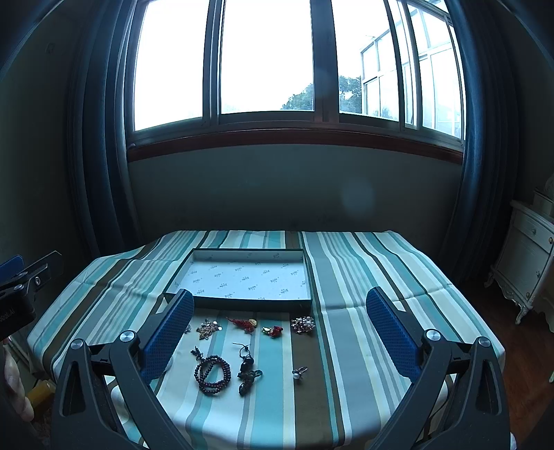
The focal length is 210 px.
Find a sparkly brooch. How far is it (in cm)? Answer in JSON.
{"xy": [303, 324], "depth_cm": 37.3}
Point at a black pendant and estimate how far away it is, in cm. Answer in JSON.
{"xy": [247, 372], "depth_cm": 28.7}
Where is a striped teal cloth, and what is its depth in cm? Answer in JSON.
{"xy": [364, 277], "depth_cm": 51.6}
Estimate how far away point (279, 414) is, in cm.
22.0
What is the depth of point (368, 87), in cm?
89.8
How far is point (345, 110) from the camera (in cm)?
96.6
